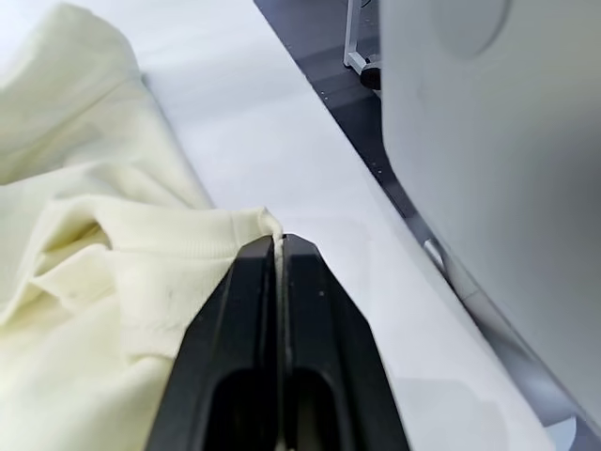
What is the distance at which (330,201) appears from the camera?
0.146 metres

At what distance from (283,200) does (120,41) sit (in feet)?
0.514

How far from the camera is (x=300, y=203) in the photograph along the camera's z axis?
0.482 feet

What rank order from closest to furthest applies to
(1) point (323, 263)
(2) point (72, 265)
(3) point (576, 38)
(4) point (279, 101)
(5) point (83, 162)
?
1. (3) point (576, 38)
2. (1) point (323, 263)
3. (2) point (72, 265)
4. (5) point (83, 162)
5. (4) point (279, 101)

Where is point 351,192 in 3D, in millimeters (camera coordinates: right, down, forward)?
(28, -24, 149)

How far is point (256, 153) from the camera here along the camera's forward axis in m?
0.172

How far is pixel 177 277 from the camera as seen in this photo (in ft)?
0.309

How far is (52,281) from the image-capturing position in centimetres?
10.0

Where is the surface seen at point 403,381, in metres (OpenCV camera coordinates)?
(0.037, 0.051, 0.101)

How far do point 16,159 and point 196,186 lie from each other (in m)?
0.101

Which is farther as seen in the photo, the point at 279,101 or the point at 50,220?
the point at 279,101

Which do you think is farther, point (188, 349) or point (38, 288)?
point (38, 288)

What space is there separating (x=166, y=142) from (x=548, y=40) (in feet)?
0.510

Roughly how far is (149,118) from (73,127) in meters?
0.043

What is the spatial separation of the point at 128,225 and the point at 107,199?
1.6 centimetres

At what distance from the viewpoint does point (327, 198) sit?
5.82 inches

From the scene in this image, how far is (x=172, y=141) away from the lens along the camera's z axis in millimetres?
156

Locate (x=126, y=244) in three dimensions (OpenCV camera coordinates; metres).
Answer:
(-0.062, 0.002, 0.103)

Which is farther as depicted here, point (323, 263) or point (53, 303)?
point (53, 303)

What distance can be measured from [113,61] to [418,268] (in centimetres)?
21.6

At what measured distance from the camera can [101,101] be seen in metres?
0.168

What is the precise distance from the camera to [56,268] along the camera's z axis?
10.1 cm

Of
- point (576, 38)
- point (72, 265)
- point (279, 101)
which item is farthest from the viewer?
point (279, 101)
